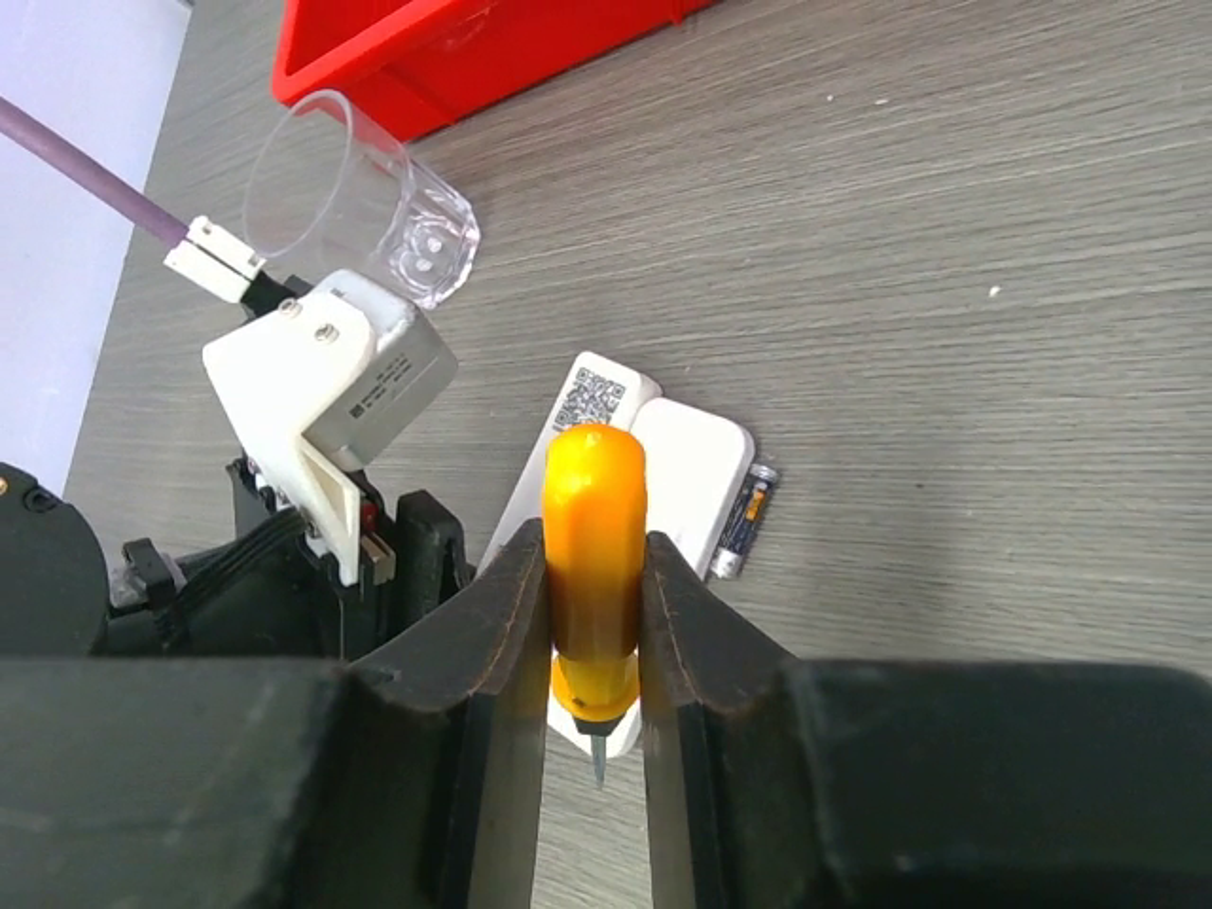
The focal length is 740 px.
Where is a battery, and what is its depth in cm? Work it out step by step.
Position in the image: (760, 483)
Endpoints: (721, 578), (765, 466)
Size in pixels = √((765 − 721)² + (578 − 466)²) = 120 px
Real size ≈ 4.3 cm
Distance from the camera = focal length × real size / size in pixels = 740 × 4.3 / 120 = 26.5 cm
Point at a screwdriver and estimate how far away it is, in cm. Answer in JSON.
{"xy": [595, 497], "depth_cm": 10.6}
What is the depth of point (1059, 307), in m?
0.23
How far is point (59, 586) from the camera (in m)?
0.17
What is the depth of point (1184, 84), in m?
0.22
